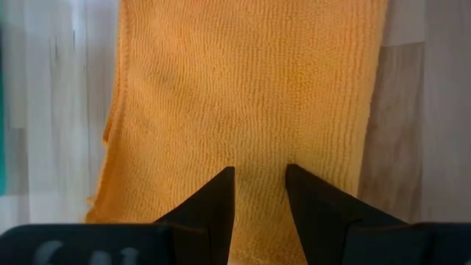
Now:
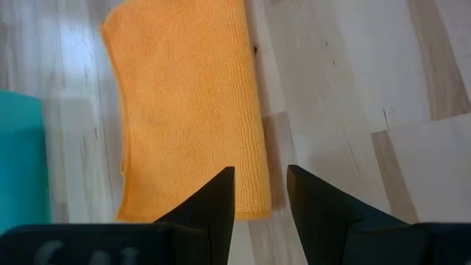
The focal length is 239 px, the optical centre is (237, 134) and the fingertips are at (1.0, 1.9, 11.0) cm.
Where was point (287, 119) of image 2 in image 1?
[421, 55]
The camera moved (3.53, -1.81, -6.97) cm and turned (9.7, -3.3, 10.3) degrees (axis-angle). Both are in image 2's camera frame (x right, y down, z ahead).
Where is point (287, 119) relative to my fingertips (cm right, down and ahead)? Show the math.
Same point in image 1: (421, 55)
Lens distortion: small
Corrected for the turn = (421, 55) rotated by (-9.7, 3.3, -10.3) degrees = (420, 63)
Disparity in x = 420 - 287 = 133 px
Pixels from centre = 420 - 237 = 183 px
Depth = (focal length · move right - pixels from centre · move ahead) / disparity = (239 · 3.53 - 183 · (-6.97)) / 133 = (843.67 - (-1275.51)) / 133 = 2119.18 / 133 = 15.9 cm
Right of the camera = (x - centre x) · depth / focal length = (287 - 237) · 15.9 / 239 = 3.3 cm
Down from the camera = (y - centre y) · depth / focal length = (119 - 134) · 15.9 / 239 = -1.0 cm
Offset = (right, down, depth) - fingertips = (3.3, -1.0, 15.9) - (1.0, 1.9, 11.0) = (2.3, -2.9, 4.9) cm
If I closed now, would that point be between the fingertips? no
